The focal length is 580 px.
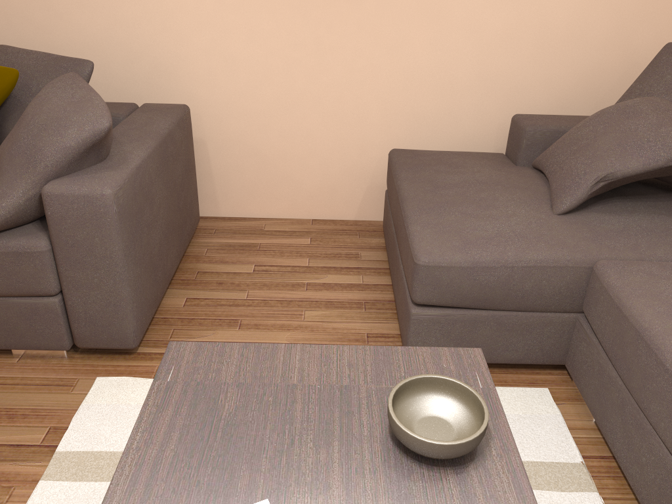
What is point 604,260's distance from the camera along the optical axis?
6.91ft

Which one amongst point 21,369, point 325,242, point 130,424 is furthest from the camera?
point 325,242

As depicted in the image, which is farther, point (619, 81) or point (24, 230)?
point (619, 81)

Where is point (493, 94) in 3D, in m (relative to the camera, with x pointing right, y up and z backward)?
(0.90, 0.89, -3.30)

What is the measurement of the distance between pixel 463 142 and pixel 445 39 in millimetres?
600

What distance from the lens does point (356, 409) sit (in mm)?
1375

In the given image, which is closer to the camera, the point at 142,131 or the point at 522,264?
the point at 522,264

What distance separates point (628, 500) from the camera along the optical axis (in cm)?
184

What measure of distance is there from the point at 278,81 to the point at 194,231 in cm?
100

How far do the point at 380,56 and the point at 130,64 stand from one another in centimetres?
139

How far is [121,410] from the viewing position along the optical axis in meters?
2.12

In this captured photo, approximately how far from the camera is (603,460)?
6.52 feet

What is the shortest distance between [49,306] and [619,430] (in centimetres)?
209

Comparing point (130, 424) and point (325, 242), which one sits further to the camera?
point (325, 242)

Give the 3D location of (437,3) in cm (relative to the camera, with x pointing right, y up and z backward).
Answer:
(54, 131, -308)

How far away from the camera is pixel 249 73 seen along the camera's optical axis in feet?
10.6

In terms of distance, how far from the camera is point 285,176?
353cm

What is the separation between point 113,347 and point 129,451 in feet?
3.88

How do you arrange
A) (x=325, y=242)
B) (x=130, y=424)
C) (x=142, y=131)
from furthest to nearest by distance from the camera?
(x=325, y=242), (x=142, y=131), (x=130, y=424)

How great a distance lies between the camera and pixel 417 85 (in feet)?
10.8

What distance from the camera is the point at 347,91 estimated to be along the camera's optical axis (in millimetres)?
3293

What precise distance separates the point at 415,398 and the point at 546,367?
4.15ft

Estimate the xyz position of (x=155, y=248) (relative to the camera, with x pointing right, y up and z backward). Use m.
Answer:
(-0.79, 0.02, -2.54)
